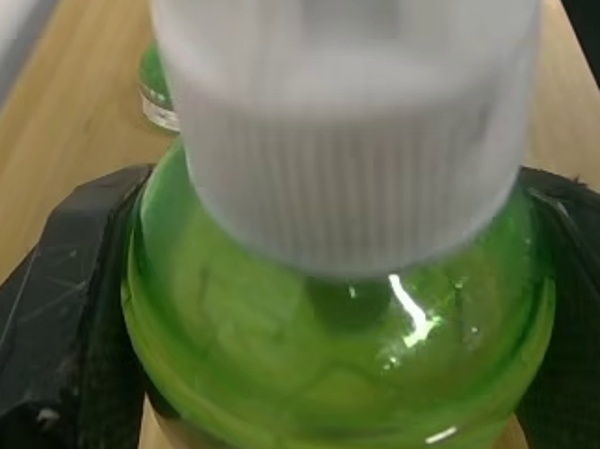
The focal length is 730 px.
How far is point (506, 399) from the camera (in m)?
0.066
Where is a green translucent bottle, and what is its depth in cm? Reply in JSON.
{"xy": [331, 405], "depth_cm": 6.3}
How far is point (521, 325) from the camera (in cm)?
6.6
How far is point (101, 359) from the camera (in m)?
0.062
